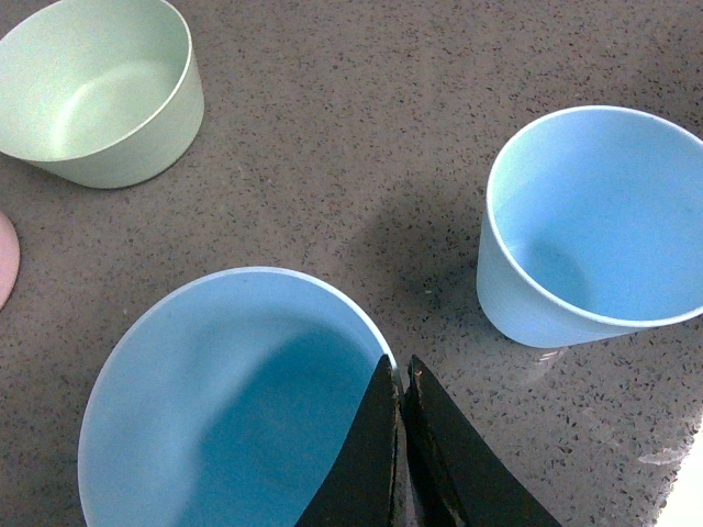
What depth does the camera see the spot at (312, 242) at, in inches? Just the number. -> 9.1
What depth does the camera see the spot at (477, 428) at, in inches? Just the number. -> 7.5
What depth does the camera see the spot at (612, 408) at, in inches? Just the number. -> 7.5
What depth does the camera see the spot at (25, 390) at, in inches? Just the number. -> 8.5
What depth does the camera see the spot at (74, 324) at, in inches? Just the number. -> 9.0
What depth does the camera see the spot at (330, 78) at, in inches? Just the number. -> 10.8
